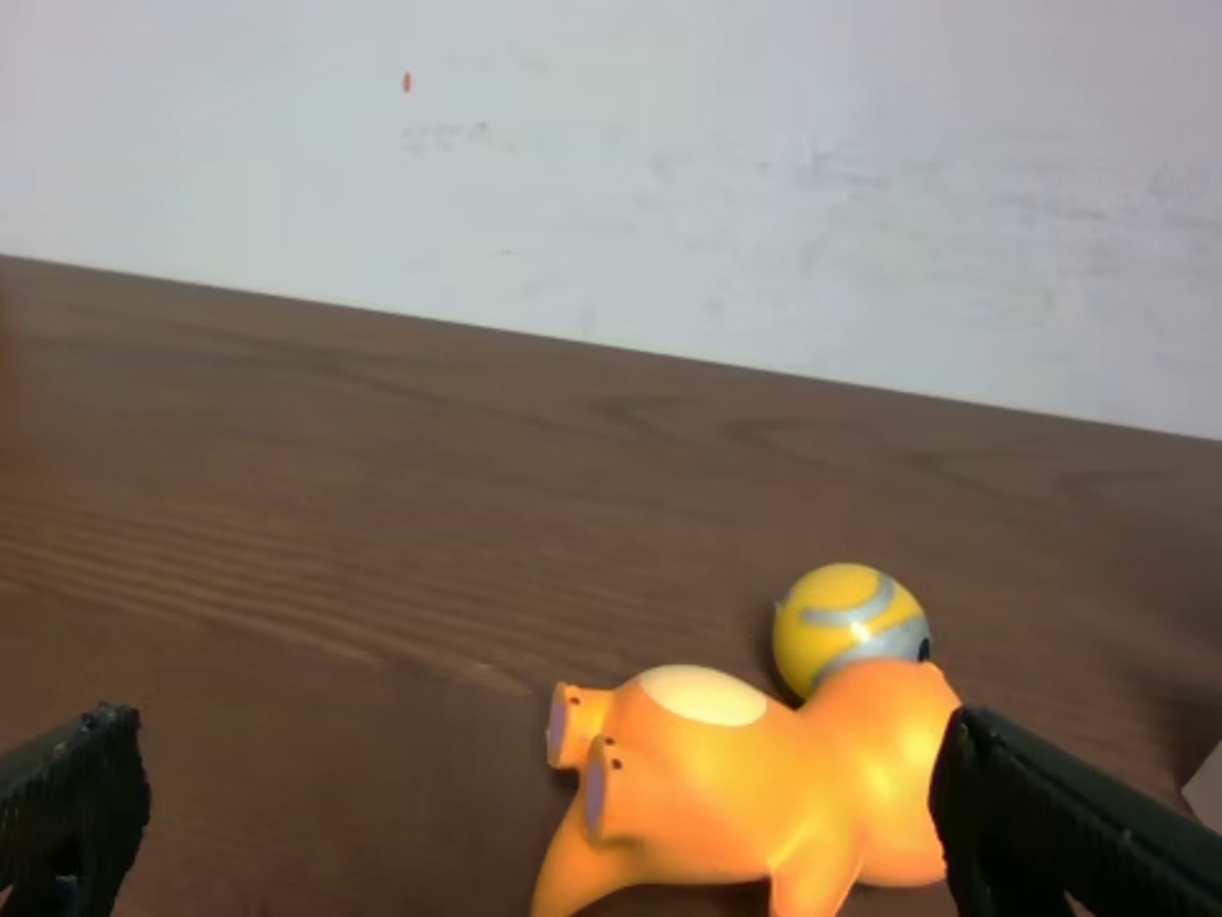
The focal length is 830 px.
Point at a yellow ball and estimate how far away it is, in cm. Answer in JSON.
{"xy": [846, 612], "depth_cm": 30.1}
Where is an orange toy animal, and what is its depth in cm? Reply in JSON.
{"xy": [739, 788], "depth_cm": 22.0}
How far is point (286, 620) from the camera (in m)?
0.346
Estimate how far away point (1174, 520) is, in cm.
48.4
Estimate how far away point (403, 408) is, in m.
0.509
